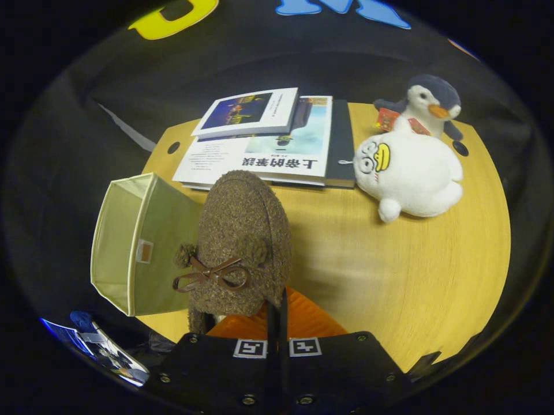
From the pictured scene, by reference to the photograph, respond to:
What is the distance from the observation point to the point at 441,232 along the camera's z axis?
255 millimetres

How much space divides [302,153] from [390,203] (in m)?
0.171

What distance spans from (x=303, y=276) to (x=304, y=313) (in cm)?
21.7

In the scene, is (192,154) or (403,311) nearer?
(403,311)

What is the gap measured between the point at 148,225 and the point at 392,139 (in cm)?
40.9

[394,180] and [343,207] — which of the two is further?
[343,207]

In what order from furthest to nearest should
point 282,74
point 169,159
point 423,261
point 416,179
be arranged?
point 169,159, point 282,74, point 423,261, point 416,179

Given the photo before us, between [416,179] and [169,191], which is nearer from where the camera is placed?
[416,179]

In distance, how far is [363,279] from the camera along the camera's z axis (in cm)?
27.2

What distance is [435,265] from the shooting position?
0.237 m

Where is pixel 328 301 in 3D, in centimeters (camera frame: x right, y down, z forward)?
(8.6, 18.0, 27.4)

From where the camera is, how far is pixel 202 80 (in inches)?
17.42

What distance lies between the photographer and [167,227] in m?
0.290

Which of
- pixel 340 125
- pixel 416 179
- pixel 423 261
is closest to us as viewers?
pixel 416 179

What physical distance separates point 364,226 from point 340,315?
0.184m

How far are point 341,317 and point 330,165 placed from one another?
0.306 metres

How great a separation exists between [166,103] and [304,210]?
27.62 inches

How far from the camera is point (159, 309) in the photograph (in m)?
0.244

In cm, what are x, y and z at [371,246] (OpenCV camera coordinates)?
(16.2, 7.6, 29.0)

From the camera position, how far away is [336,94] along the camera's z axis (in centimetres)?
43.5

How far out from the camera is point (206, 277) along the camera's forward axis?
0.376ft

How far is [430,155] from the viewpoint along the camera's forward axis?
19.7 cm

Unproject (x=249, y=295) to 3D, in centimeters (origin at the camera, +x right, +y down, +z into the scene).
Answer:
(-1.8, 6.3, 10.5)
